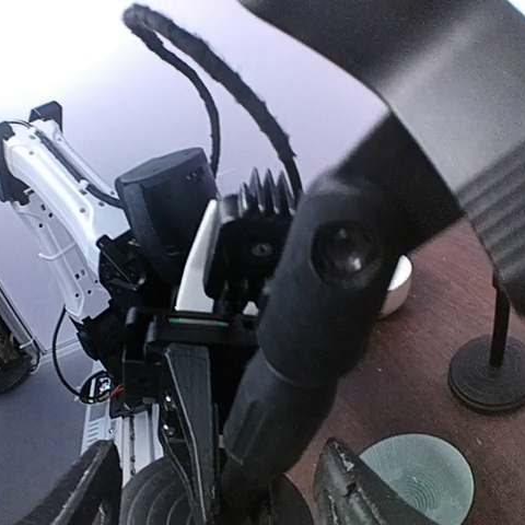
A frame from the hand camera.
lateral gap to the stand seen at (493, 372) ... 12 inches to the right
TCP vertical move in camera frame for the pale green bowl seen at (430, 475) ... down
the white bowl seen at (400, 290) left-right relation to gripper ... right
the pale green bowl seen at (430, 475) sideways distance from gripper ... 7 inches to the right
